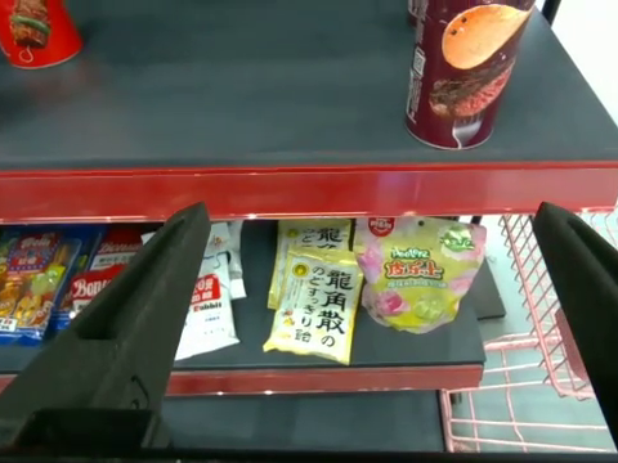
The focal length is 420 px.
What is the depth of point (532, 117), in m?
0.327
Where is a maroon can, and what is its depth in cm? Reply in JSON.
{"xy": [461, 71], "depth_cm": 25.8}
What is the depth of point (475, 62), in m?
0.253
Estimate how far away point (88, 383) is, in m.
0.069
